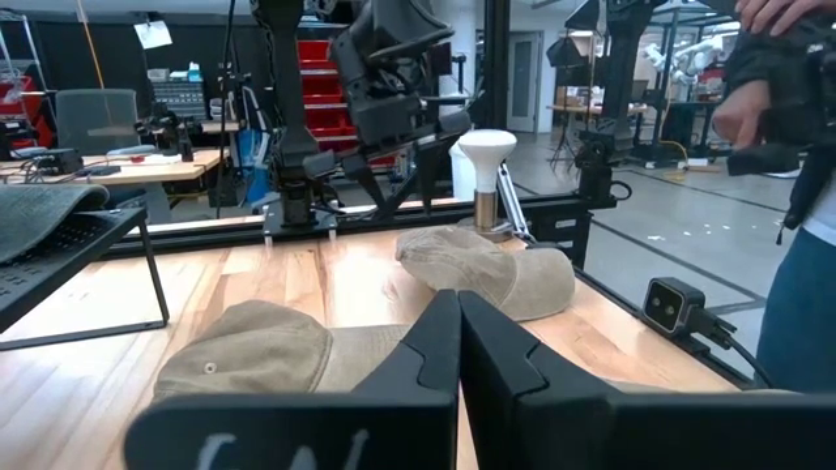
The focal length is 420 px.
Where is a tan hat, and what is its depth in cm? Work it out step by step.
Pixel: (524, 280)
Opposite edges: (396, 254), (573, 293)
Size in the image = √((573 - 396)² + (293 - 254)²) = 181 px
Actual size ≈ 21.4 cm
Depth = focal length × actual size / size in the image = 420 × 21.4 / 181 = 49.7 cm
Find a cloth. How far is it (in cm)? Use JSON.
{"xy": [35, 204], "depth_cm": 33.4}
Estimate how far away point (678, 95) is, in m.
4.44
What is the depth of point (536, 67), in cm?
502.6
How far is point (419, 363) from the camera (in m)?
0.07
